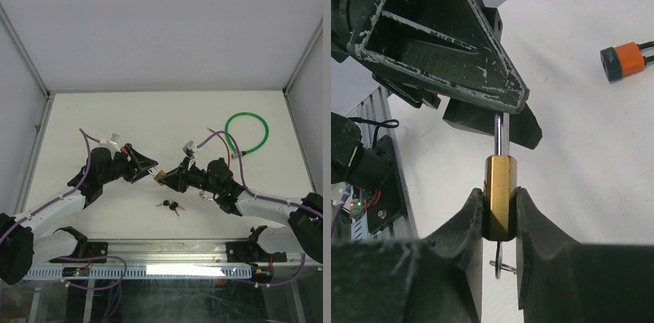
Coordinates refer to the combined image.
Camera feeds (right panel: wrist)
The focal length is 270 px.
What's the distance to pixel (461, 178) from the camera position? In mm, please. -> ~376 mm
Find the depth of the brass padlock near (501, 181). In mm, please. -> ~125 mm
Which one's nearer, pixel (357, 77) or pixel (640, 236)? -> Pixel (640, 236)
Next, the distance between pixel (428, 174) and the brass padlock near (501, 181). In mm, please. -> ~308 mm
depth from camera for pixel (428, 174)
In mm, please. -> ~416 mm
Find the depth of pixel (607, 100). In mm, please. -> ~318 mm
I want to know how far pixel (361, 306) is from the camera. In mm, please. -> ~30 mm
